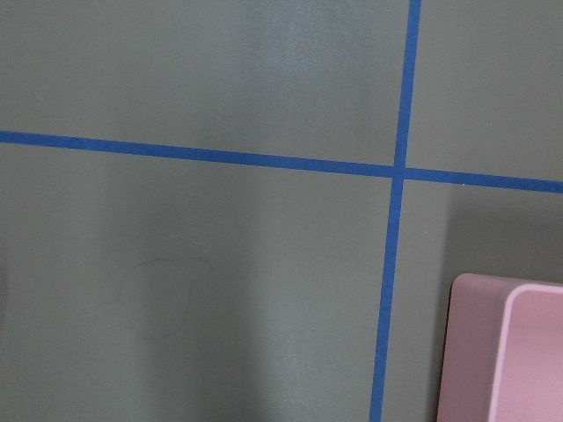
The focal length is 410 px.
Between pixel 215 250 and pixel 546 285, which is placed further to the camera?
pixel 215 250

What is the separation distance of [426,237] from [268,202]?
0.14 m

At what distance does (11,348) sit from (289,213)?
10.58 inches

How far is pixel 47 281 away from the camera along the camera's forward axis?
0.35m

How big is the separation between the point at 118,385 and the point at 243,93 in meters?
0.27

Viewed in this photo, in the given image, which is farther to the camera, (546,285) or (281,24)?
(281,24)

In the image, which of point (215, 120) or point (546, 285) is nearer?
point (546, 285)

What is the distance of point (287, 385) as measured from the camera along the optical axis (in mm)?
350

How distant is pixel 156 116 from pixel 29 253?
162 millimetres

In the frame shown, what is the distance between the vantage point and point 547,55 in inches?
13.66

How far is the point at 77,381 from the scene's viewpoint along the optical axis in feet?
1.15

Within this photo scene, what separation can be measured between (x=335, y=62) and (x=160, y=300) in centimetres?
25.4

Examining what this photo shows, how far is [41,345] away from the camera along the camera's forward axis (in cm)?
35.2

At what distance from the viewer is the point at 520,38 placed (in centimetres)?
34.7

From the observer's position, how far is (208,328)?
351mm

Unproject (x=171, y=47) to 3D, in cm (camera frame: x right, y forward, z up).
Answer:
(-9.5, 35.0, 13.9)

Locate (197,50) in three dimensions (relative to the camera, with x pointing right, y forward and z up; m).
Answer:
(-0.073, 0.350, 0.137)

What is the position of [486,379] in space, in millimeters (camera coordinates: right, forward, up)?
(130, 259, -109)

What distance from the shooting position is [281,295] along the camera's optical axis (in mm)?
350

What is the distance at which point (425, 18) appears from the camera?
0.35 metres

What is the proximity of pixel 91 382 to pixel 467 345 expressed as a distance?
309 millimetres
